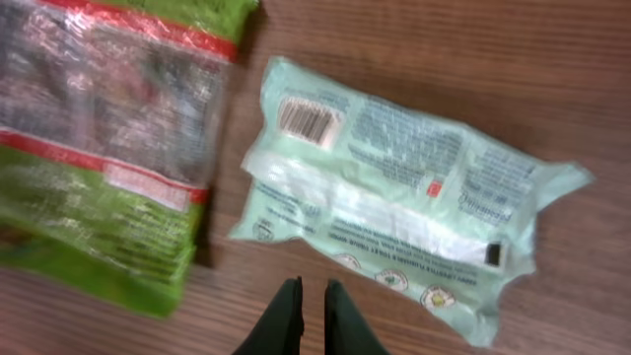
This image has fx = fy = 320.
What two moves in the plane normal to the approach direction would put the TCP in line with the crinkled mint-green packet at column 408, row 196 in centimetres? Right 3.7 centimeters / up 1.3 centimeters.
